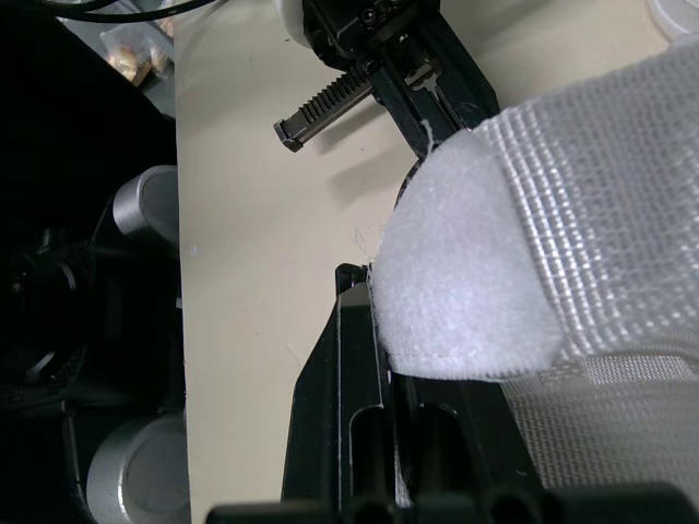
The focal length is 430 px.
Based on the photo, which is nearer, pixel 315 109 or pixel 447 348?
pixel 447 348

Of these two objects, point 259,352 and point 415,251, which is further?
point 259,352

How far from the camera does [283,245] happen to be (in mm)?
202

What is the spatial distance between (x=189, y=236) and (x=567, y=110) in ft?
0.671

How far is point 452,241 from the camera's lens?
6.0cm

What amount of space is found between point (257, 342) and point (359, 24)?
0.133m

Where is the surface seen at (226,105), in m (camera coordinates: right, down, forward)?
(-0.072, -0.095, 0.247)

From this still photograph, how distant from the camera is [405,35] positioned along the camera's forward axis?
14.6cm

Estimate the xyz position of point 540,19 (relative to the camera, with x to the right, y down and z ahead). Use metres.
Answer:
(0.083, -0.109, 0.183)

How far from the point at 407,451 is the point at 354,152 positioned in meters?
0.162

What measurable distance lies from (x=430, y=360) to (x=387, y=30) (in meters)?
0.123

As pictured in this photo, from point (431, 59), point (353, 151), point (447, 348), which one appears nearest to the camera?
point (447, 348)

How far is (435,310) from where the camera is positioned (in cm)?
6.2

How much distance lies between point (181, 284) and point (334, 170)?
9.8 cm

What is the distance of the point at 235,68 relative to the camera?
0.254 metres

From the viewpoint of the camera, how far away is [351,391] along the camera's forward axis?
2.44 inches

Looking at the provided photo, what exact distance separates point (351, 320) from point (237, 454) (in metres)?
0.135

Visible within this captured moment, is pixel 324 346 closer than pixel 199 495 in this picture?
Yes

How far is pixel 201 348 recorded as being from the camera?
0.663 ft

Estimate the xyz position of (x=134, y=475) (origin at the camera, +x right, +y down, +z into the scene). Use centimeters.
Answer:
(-17.6, 17.0, 34.5)

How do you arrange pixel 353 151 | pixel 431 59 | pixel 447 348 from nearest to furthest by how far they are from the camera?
1. pixel 447 348
2. pixel 431 59
3. pixel 353 151

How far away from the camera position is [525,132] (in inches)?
2.28

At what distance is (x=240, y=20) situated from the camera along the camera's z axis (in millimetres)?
266
